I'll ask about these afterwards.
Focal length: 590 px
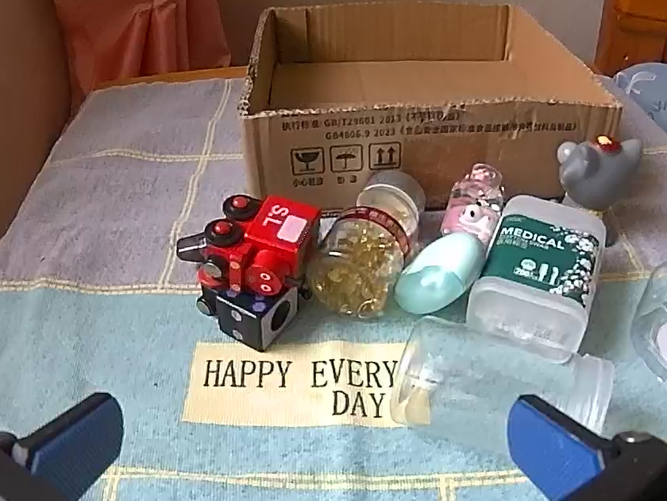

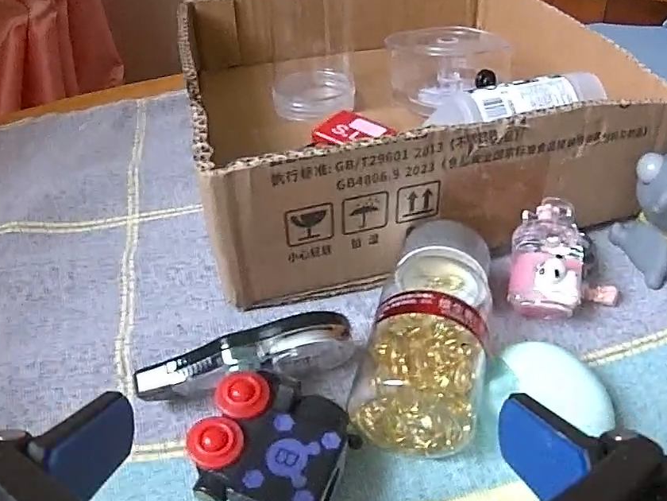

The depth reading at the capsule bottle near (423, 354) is 19.9 centimeters.
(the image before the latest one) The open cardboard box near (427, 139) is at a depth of 35.9 centimeters.
